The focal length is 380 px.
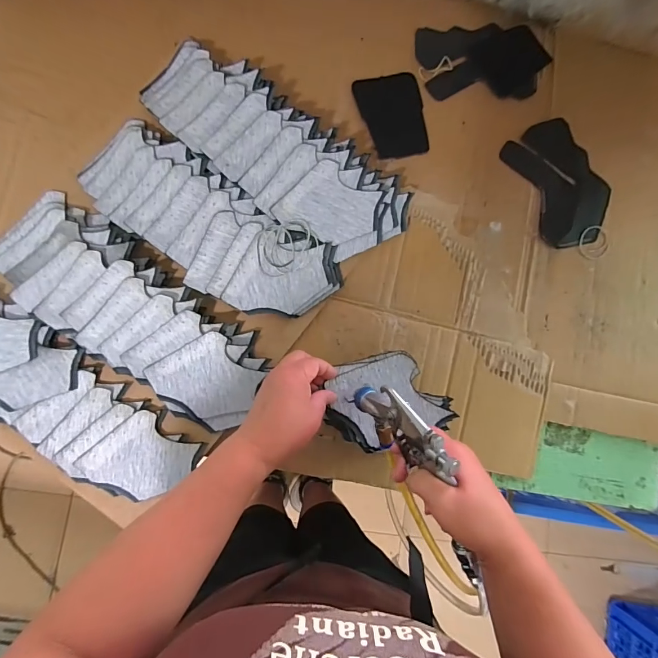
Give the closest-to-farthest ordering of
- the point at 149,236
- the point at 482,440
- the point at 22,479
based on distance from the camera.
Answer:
the point at 149,236, the point at 482,440, the point at 22,479

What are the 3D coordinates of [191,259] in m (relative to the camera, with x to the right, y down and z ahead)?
(-0.172, -0.087, 0.478)

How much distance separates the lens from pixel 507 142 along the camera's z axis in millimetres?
573

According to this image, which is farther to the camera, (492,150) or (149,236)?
(492,150)

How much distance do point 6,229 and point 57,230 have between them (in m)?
0.073

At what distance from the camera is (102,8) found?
1.743 feet

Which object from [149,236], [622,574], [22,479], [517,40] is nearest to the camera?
[149,236]

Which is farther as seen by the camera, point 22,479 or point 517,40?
point 22,479

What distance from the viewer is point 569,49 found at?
0.659m

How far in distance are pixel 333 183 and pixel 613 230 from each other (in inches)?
16.68

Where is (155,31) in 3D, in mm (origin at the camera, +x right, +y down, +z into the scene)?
(-247, -423, 545)

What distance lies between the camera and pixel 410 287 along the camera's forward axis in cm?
53.2

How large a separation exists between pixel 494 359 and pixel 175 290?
43.8cm

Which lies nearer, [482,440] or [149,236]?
[149,236]

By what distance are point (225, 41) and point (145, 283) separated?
37.7cm

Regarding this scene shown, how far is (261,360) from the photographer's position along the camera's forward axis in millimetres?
493

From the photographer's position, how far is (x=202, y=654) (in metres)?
0.221

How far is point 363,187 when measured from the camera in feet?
1.653

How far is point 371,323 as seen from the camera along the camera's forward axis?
0.524 meters

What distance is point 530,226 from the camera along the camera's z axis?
1.841 feet

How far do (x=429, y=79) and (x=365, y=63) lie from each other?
98 mm

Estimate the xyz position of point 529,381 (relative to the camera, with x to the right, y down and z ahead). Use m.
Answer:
(0.282, 0.073, 0.539)

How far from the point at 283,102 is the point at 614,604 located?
174.5cm
